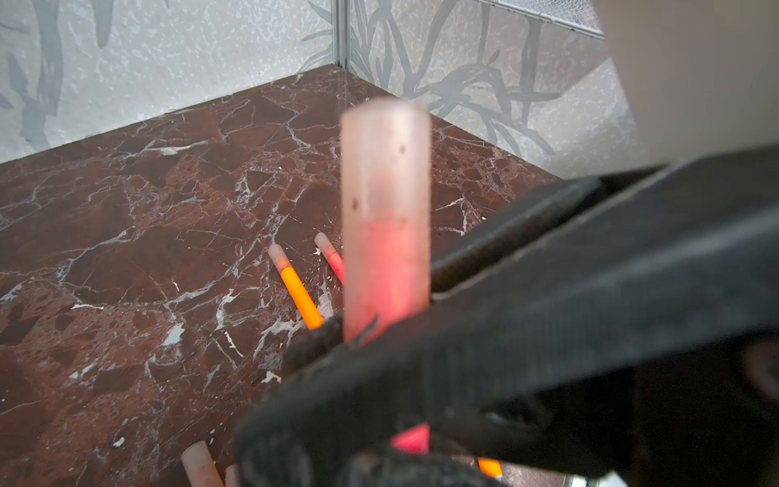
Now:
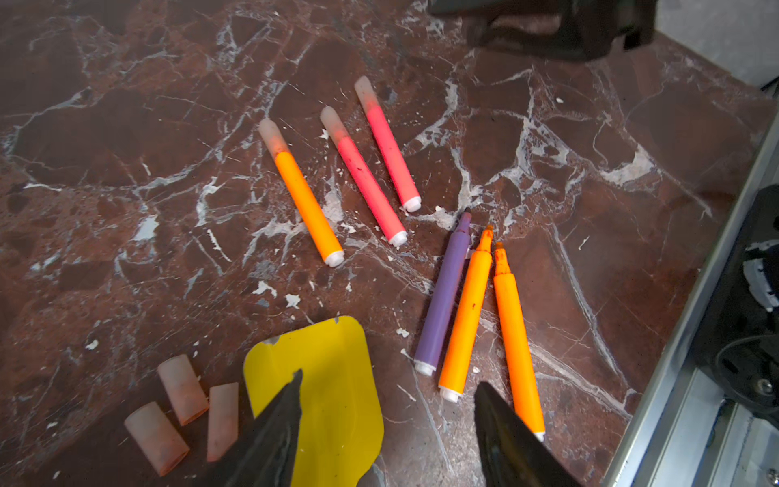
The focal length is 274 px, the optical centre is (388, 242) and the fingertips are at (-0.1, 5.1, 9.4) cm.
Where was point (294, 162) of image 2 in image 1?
[295, 273]
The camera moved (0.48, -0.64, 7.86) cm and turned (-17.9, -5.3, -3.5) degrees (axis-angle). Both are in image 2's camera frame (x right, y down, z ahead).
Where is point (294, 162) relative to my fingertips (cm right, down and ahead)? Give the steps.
Match in image 1: (295, 273)
Lens distortion: small
With the camera's turn undone = (295, 273) rotated by (17.9, 5.3, 3.5) degrees = (322, 182)
Disparity in x = 322 - 294 = 28 px
Pixels from centre = 322 - 388 = -66 px
Depth = (focal length · move right - pixels from centre · move ahead) / disparity = (274 · 0.48 - (-66) · 7.86) / 28 = (131.52 - (-518.76)) / 28 = 650.28 / 28 = 23.2 cm
Right of the camera ≈ -8.0 cm
Down from the camera ≈ -6.3 cm
Offset = (right, down, depth) - fingertips = (-8.0, -6.3, 23.2) - (-0.1, 5.1, 9.4) = (-7.9, -11.4, 13.8) cm
Would closing now pinch that exact spot? no
